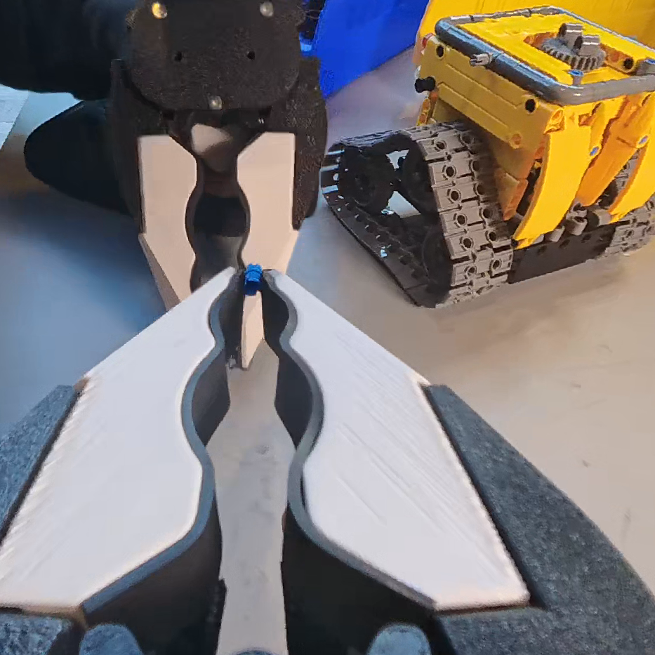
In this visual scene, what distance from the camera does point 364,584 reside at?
68 mm

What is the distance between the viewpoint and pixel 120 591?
62 millimetres

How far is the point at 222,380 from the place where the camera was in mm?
103

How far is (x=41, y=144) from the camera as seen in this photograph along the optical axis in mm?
350

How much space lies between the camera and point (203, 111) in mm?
233

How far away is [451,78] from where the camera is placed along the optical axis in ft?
0.962

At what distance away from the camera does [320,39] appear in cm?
42.2
